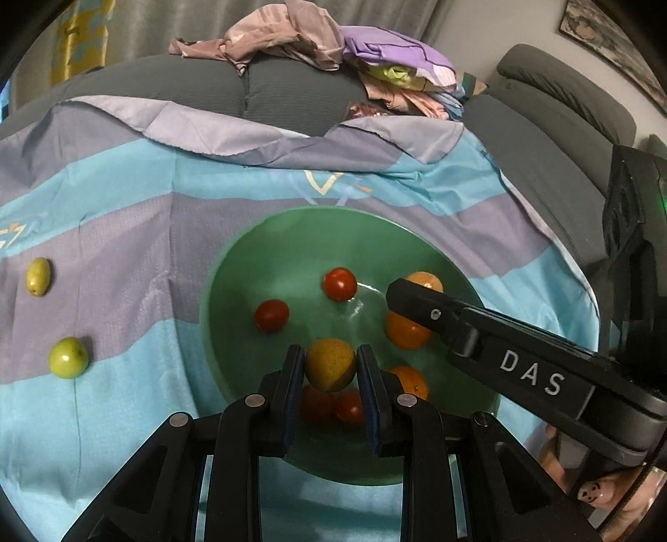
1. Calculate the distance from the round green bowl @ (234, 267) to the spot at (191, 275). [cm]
6.5 cm
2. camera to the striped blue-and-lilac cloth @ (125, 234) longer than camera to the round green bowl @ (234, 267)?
yes
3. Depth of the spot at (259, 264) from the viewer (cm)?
19.2 cm
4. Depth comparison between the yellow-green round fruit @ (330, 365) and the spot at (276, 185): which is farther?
the spot at (276, 185)
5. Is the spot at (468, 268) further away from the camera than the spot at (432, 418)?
yes
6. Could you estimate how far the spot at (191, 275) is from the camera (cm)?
19.5 cm
